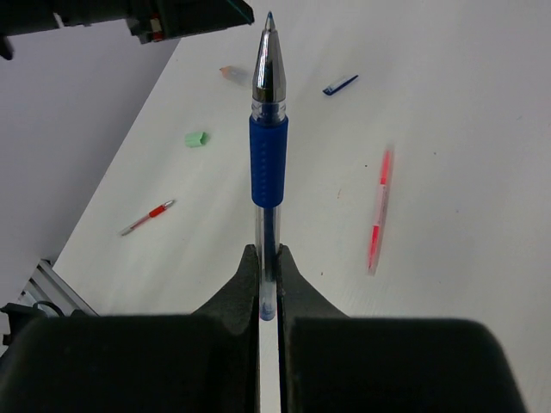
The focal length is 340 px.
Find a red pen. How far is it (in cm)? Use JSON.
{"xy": [374, 251], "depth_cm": 35.4}
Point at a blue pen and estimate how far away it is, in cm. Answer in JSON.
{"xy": [269, 122], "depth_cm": 8.5}
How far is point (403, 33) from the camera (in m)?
0.445
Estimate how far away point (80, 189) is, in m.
0.728
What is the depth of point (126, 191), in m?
0.635
